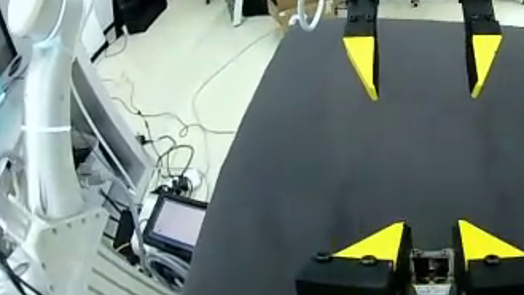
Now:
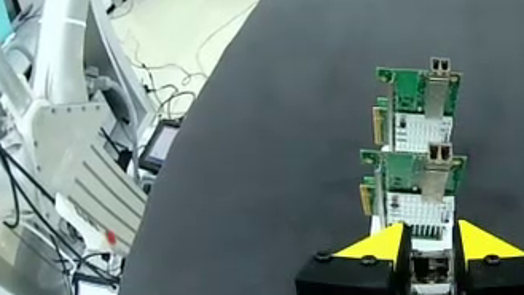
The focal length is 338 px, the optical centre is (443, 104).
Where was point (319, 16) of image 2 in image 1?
[316, 127]
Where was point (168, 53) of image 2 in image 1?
[163, 99]
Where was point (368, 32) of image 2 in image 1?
[372, 152]
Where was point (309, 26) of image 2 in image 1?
[307, 141]
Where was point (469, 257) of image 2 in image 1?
on the gripper
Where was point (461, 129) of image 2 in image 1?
hidden
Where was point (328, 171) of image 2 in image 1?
out of view
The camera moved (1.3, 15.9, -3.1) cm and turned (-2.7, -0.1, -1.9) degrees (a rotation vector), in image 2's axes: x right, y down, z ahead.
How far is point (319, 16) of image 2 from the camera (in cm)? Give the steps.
Same point in image 1: (316, 127)
Lens distortion: too large to triangulate
Depth ≈ 54.6 cm
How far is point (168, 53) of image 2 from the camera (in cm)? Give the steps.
Same point in image 1: (163, 99)
Lens distortion: too large to triangulate
Depth ≈ 156.5 cm
